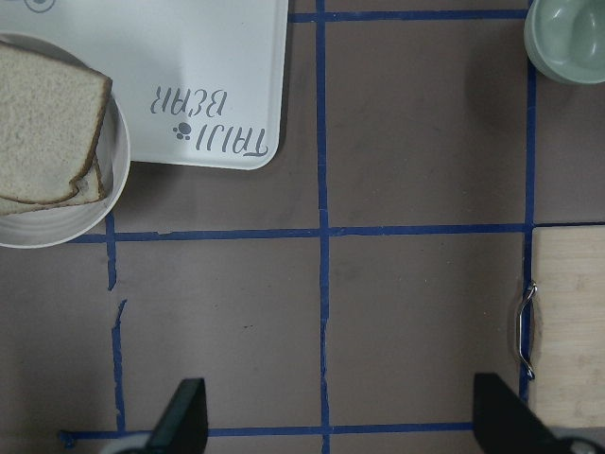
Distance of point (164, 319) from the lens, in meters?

0.510 m

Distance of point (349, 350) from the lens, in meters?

0.519 m

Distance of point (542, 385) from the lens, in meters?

0.514 m

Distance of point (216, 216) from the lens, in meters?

0.502 m

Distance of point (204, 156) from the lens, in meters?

0.494 m

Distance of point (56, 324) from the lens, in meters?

0.509 m

